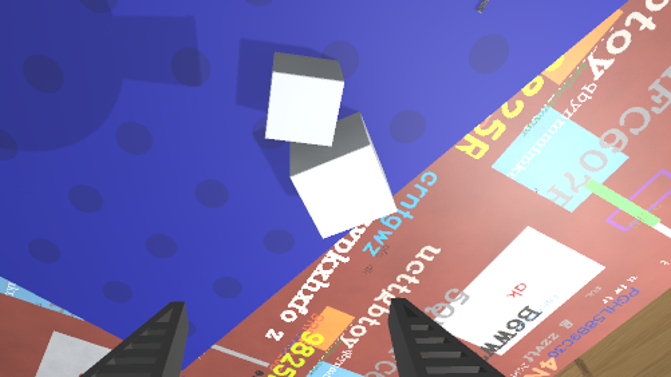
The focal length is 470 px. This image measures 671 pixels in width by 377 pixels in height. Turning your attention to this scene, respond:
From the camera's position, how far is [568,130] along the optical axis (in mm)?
299

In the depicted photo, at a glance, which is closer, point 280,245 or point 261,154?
point 261,154

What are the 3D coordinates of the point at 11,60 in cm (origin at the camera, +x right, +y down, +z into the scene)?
(-17.6, -7.0, 24.8)

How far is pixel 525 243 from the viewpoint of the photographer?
34.3 centimetres

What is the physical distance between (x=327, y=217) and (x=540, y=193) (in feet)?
0.49

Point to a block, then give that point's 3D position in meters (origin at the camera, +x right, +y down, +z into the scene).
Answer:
(304, 99), at (-0.016, -0.044, 0.237)

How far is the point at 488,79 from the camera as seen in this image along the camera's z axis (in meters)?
0.28

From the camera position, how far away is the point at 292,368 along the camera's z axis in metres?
0.40

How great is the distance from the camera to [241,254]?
1.076ft

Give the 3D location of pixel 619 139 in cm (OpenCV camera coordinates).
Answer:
(17.2, -2.9, 30.5)

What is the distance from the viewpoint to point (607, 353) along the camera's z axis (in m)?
1.85

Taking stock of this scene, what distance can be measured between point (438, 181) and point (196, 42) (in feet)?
0.55

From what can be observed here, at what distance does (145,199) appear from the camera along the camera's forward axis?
299mm

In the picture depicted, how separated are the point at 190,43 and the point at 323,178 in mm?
102

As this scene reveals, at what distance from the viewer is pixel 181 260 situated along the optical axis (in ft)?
1.07

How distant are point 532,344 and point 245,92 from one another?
309 mm
